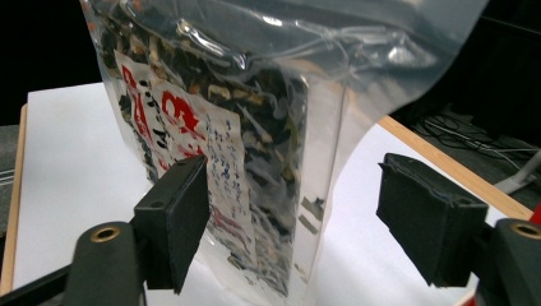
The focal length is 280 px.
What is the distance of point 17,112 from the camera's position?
1.114 m

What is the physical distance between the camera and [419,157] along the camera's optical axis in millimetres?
425

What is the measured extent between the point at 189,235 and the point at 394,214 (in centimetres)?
6.4

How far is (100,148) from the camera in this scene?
14.46 inches

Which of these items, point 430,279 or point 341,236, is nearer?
point 430,279

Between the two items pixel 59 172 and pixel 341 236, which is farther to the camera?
pixel 59 172

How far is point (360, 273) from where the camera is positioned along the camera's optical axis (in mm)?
273

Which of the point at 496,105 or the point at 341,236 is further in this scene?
the point at 496,105

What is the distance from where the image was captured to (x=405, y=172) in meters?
0.085

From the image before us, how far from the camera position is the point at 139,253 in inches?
2.36

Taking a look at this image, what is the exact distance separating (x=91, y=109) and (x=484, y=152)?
196.3 centimetres

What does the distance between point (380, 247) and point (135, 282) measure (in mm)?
298

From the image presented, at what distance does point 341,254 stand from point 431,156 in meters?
0.270

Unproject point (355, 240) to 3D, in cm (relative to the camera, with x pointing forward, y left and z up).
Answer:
(30.1, -9.3, -9.5)

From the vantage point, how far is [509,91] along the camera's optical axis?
65.09 inches

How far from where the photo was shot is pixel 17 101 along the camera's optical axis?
1.083m

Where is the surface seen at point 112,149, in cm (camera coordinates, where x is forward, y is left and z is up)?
(36.8, 21.0, 0.4)
